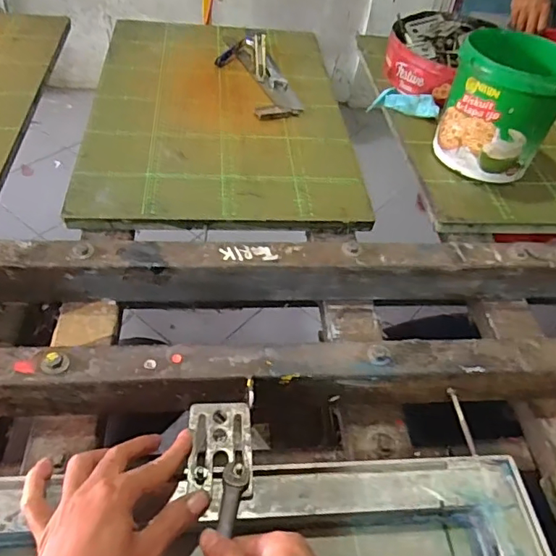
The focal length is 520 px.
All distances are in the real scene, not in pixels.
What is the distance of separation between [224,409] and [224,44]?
2.587ft

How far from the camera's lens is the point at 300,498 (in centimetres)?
40.9

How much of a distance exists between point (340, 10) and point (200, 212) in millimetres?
2130

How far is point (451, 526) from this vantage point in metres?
0.431

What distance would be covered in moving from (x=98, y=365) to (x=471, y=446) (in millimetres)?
341

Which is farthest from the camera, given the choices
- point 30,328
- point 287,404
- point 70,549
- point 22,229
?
point 22,229

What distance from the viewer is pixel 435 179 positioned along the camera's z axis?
0.773 meters

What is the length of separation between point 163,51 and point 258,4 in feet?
5.283

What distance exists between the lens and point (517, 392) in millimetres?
528

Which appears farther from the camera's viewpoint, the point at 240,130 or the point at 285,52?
the point at 285,52

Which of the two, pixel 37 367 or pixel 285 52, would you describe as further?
pixel 285 52

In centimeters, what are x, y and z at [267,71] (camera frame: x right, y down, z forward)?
(-1.9, -36.6, 92.2)

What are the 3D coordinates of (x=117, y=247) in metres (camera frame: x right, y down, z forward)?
(-0.170, -0.032, 0.552)

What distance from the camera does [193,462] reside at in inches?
16.38

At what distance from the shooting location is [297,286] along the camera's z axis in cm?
58.0

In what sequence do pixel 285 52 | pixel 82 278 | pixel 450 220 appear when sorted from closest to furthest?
pixel 82 278
pixel 450 220
pixel 285 52

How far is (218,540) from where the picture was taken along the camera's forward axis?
0.359 meters

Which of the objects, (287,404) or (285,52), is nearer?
(285,52)

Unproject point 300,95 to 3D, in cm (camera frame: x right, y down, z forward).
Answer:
(4.0, -31.6, 90.3)

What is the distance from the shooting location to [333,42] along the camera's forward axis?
8.179ft

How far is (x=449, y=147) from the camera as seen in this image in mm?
774

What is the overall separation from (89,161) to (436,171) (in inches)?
19.68

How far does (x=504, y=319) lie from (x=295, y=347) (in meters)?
0.269
